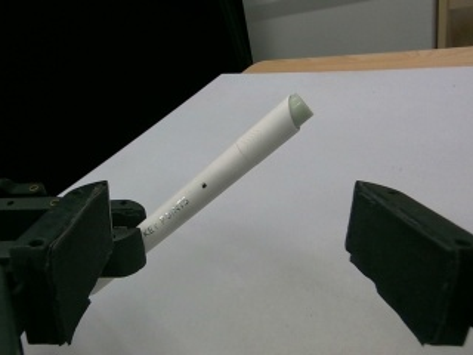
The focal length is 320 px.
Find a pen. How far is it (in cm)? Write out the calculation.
Pixel: (220, 166)
Opposite edges: (144, 240), (305, 103)
Apparent size = sqrt((305 - 144)**2 + (240 - 103)**2) = 211 px
True size ~ 8.8 cm
Distance = focal length * true size / apparent size = 320 * 8.8 / 211 = 13.3 cm
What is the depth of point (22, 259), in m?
0.07
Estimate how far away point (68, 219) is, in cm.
7.7
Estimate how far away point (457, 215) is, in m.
0.21
